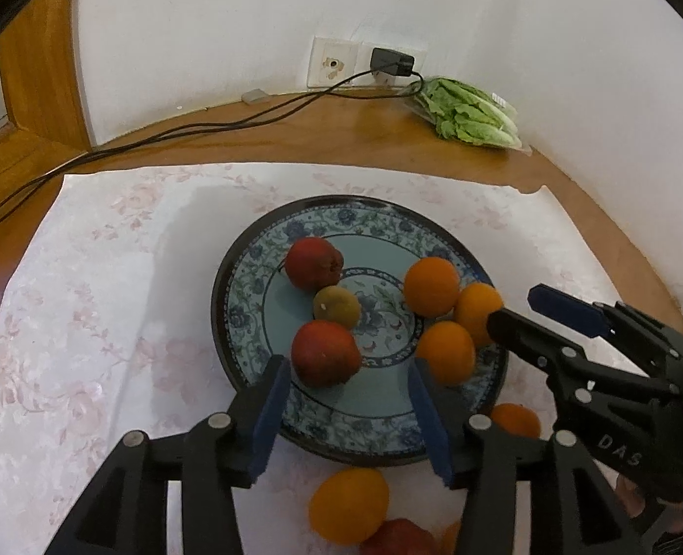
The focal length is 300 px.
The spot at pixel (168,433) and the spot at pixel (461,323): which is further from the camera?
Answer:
The spot at pixel (461,323)
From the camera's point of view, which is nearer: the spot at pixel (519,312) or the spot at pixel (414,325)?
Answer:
The spot at pixel (414,325)
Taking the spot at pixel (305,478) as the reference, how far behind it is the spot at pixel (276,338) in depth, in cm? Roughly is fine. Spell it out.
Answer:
Four centimetres
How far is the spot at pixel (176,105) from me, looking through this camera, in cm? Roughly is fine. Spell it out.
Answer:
Thirty-one centimetres
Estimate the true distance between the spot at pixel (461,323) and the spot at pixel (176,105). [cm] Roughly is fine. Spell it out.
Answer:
Forty-one centimetres
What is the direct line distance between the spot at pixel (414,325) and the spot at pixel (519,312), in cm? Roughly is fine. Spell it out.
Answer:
Ten centimetres
